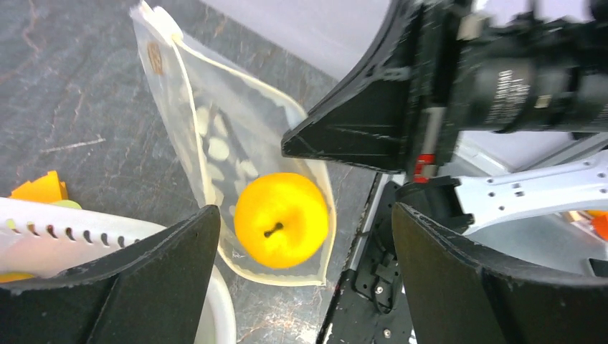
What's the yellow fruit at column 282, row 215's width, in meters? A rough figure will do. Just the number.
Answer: 0.06
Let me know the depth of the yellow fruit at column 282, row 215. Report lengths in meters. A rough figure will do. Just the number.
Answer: 0.20
